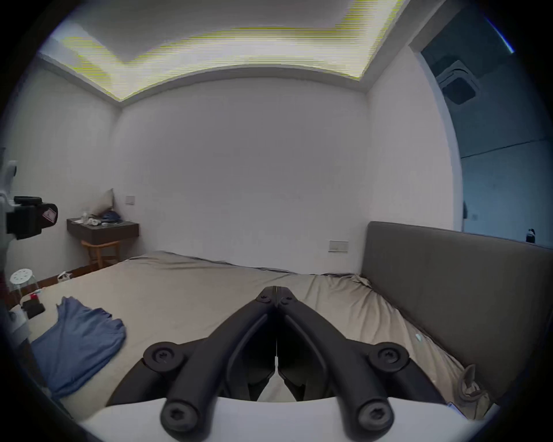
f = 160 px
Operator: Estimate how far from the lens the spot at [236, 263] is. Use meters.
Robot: 1.37
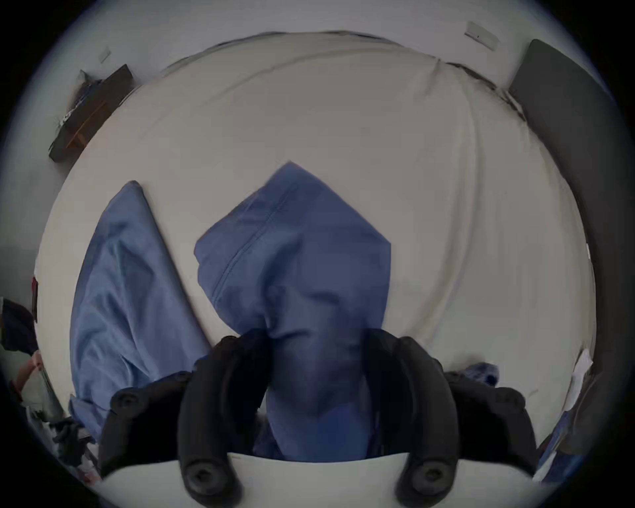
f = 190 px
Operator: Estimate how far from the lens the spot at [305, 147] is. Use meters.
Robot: 0.14
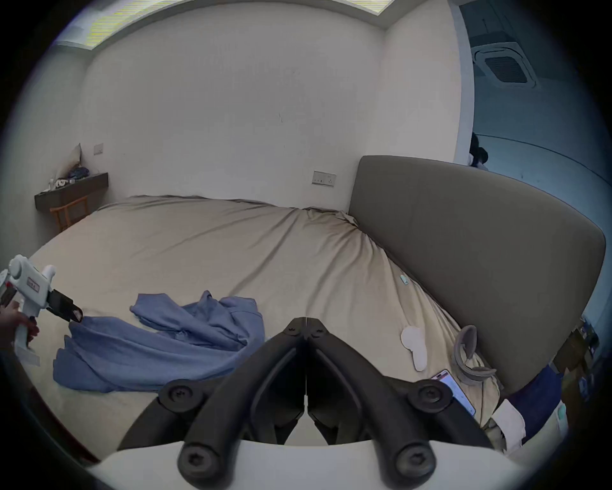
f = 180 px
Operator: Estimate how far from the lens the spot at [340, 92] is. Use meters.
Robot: 1.03
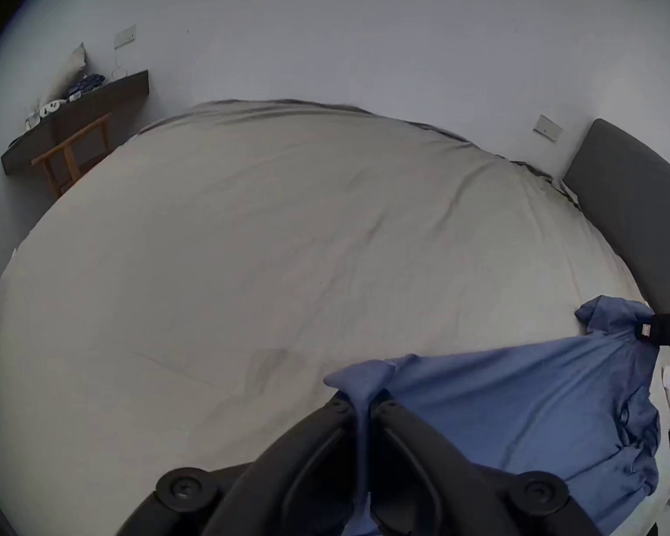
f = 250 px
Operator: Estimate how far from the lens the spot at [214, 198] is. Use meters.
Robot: 0.39
